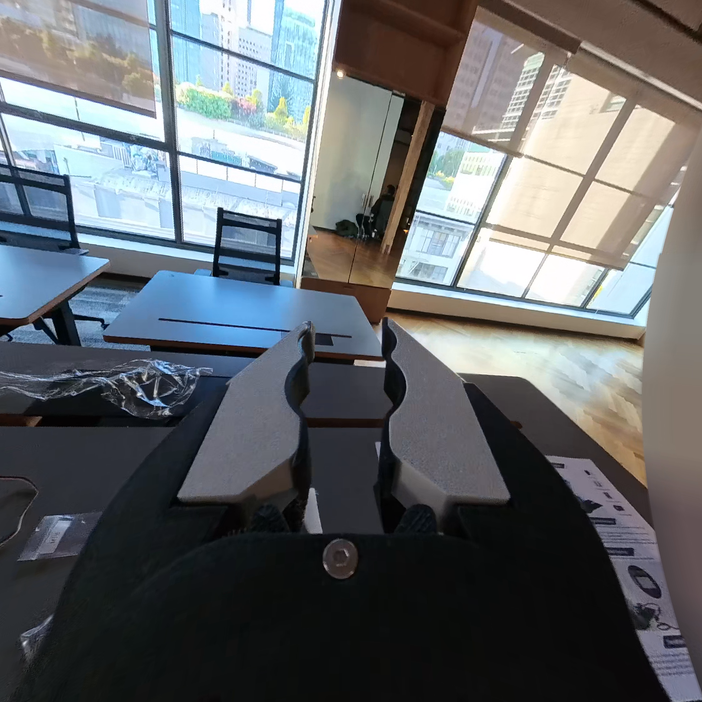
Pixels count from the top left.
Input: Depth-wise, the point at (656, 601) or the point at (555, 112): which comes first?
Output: The point at (656, 601) is closer.
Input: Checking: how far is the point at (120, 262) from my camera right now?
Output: 9.2 ft from the camera.
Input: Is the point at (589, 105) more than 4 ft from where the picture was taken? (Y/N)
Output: Y
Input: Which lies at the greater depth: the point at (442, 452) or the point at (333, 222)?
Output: Looks like the point at (333, 222).
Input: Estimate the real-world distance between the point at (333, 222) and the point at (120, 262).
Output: That's roughly 6.7 ft.
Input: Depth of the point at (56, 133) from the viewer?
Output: I'd estimate 8.1 ft.
